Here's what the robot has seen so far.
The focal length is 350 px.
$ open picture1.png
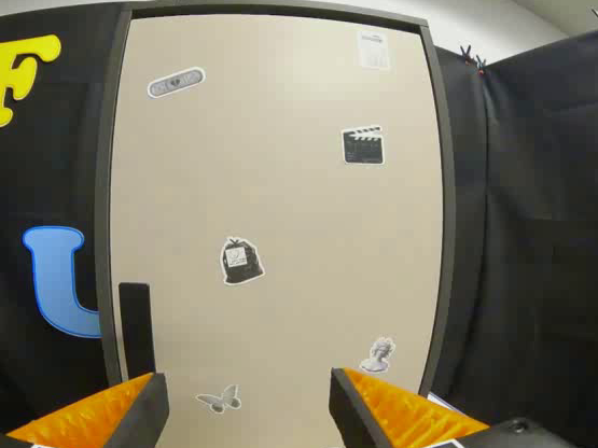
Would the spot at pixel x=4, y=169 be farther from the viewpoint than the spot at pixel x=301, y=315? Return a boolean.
True

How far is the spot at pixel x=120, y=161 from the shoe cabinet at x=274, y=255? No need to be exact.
18 cm.

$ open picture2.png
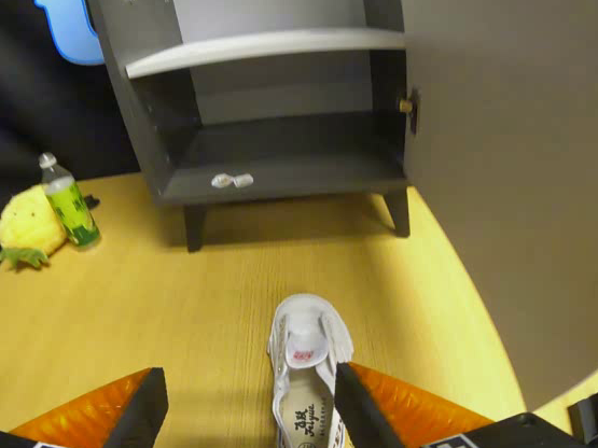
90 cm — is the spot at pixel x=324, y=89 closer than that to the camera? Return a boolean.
True

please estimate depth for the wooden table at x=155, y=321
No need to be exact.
42 cm.

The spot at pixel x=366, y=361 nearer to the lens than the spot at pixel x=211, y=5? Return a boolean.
True

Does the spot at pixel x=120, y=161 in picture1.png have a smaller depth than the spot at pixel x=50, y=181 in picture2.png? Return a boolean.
True

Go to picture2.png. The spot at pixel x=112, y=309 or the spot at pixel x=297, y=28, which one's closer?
The spot at pixel x=112, y=309.

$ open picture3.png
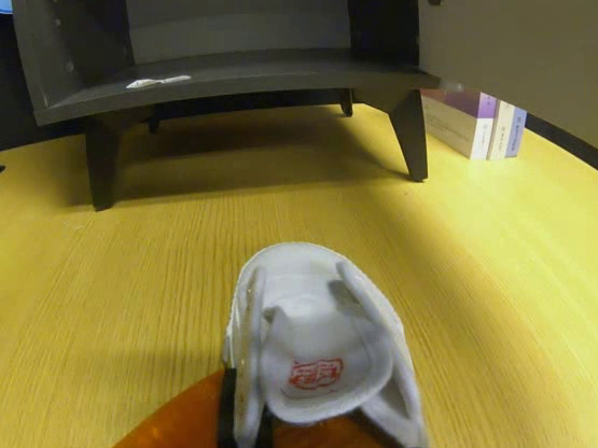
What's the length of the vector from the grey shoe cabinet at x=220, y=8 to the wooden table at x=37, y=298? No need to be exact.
50 cm.

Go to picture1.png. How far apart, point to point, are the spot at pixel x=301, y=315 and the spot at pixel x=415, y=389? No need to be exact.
18 cm.

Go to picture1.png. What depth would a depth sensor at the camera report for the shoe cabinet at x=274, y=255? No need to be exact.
33 cm.

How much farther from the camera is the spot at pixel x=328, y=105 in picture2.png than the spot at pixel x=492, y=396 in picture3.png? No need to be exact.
52 cm.

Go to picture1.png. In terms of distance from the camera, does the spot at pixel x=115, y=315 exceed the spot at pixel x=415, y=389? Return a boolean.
False

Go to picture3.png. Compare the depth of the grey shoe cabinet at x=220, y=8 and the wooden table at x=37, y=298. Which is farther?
The grey shoe cabinet.

